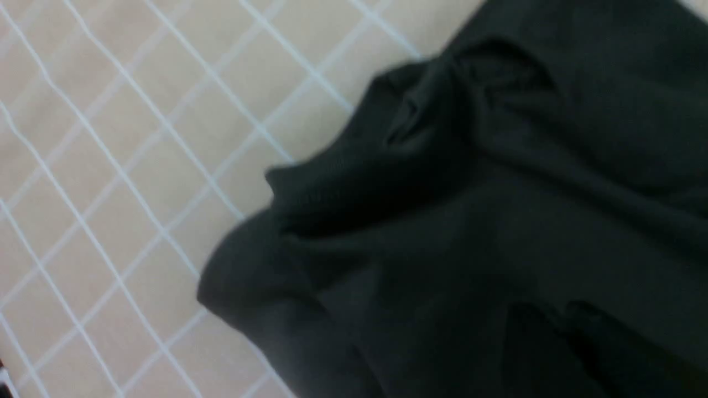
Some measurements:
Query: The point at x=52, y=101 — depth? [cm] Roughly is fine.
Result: 35
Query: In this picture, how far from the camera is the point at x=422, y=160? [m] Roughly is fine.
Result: 0.22
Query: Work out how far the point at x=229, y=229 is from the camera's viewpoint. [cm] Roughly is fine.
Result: 27
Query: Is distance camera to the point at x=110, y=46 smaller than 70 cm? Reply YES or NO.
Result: YES
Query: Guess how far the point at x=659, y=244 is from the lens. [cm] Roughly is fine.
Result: 19
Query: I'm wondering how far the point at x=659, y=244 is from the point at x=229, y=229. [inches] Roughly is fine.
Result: 8
